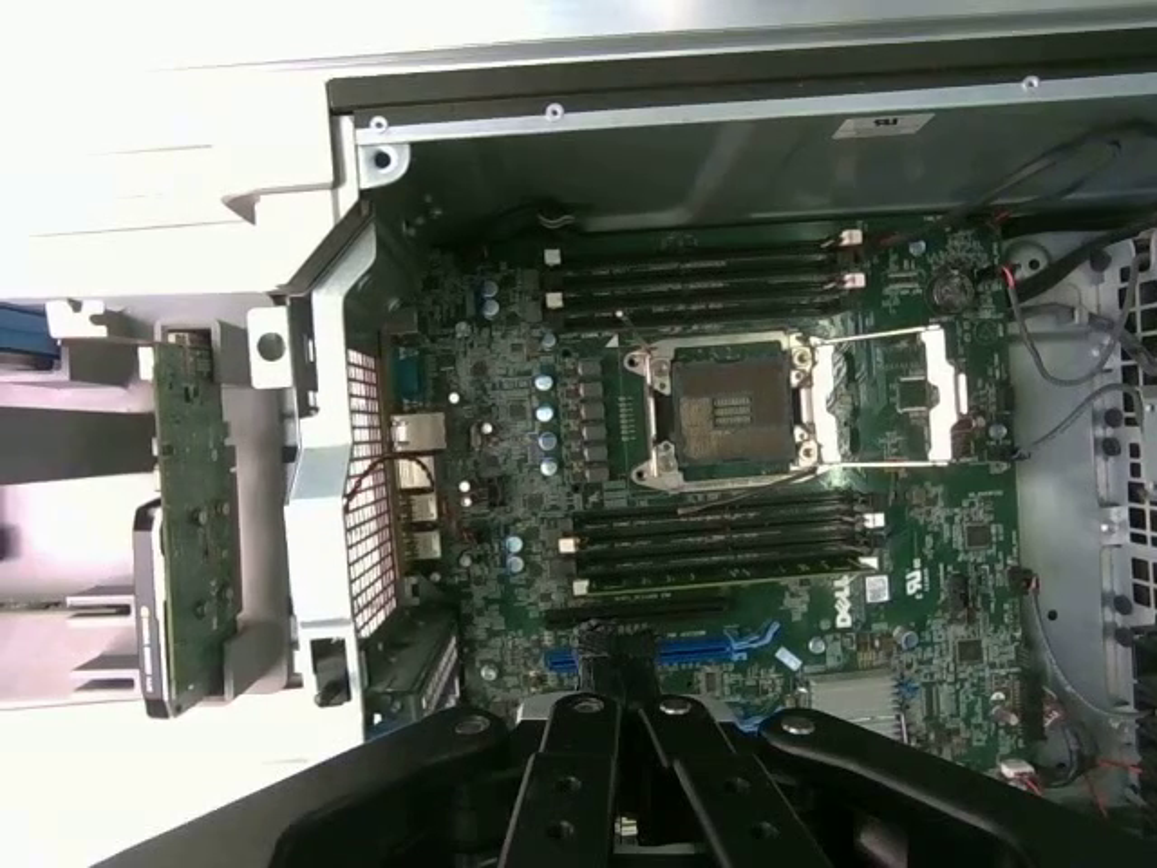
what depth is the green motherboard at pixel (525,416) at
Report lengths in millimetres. 350 mm
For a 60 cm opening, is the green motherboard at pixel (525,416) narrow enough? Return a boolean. true
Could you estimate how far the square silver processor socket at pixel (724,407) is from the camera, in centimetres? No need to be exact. 35 cm
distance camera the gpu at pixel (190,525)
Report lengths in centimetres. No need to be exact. 31 cm
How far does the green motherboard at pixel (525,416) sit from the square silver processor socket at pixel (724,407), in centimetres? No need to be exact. 10 cm
